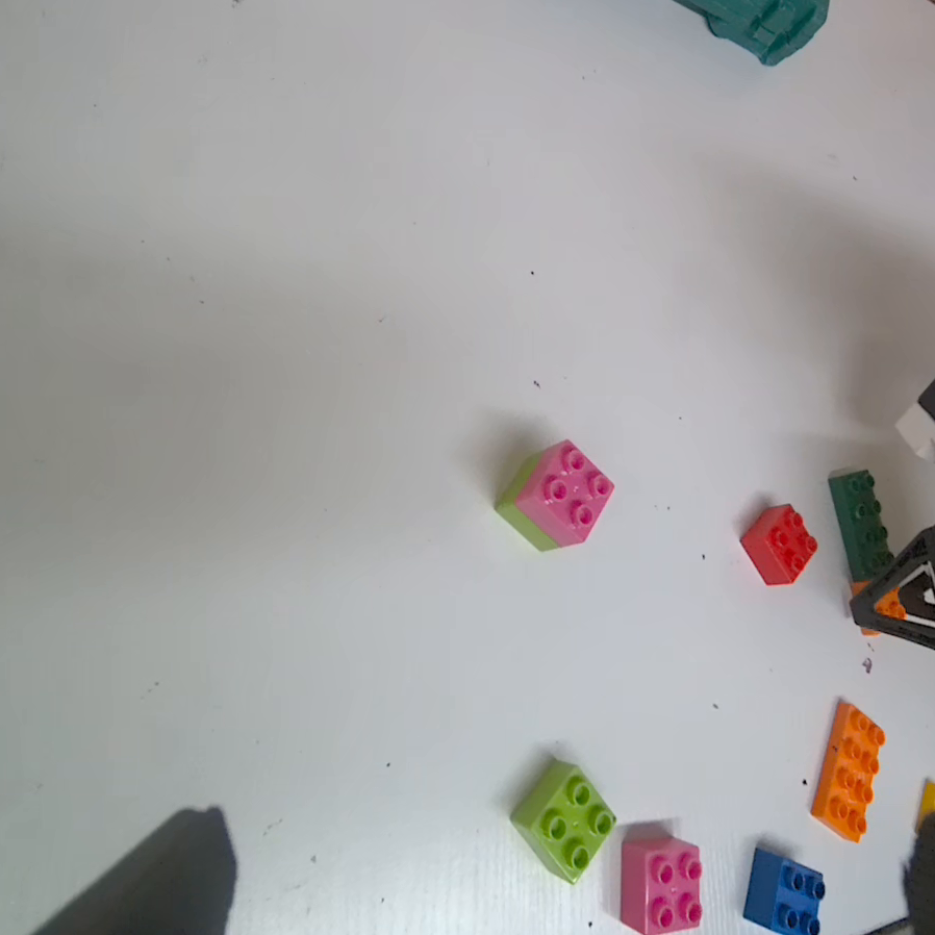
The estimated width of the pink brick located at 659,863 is 3.7 cm.
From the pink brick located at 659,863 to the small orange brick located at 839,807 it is 13.1 cm.
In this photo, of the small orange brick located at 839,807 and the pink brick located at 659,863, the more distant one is the small orange brick.
